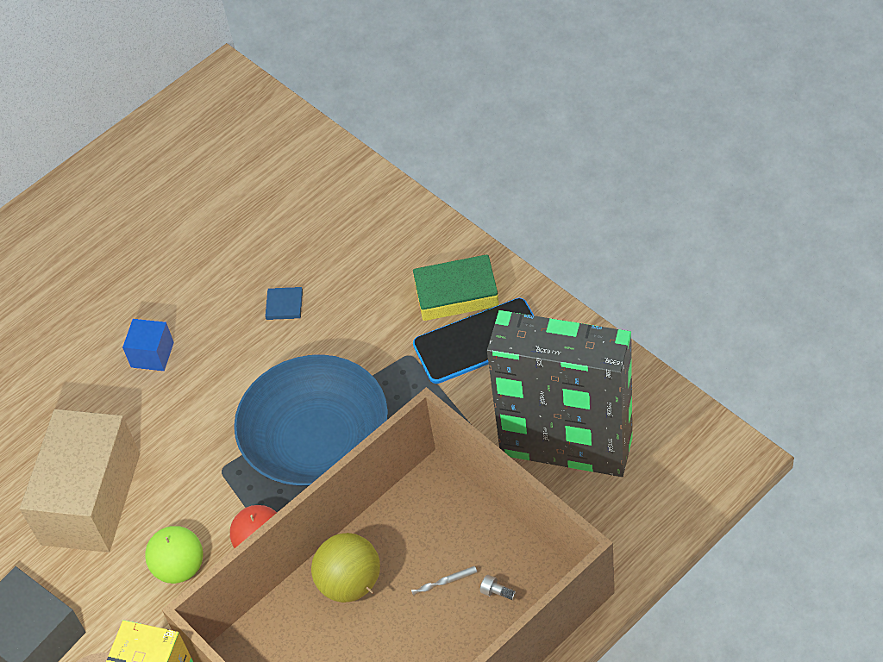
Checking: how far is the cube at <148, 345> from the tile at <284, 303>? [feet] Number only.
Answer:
0.6
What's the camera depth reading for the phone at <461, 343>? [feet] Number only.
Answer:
7.3
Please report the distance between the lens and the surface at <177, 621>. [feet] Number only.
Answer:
6.3
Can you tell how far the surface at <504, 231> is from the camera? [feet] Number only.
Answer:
10.9
